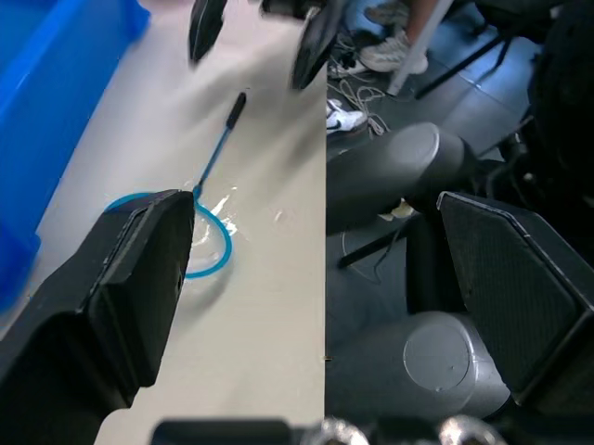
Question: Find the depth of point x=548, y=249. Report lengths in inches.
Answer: 2.5 inches

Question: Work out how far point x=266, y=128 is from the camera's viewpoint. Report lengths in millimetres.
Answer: 296 millimetres

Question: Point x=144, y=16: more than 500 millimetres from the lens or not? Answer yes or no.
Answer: No

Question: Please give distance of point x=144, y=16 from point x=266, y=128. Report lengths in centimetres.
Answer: 14.9 centimetres

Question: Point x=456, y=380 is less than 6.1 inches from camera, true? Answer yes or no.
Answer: No

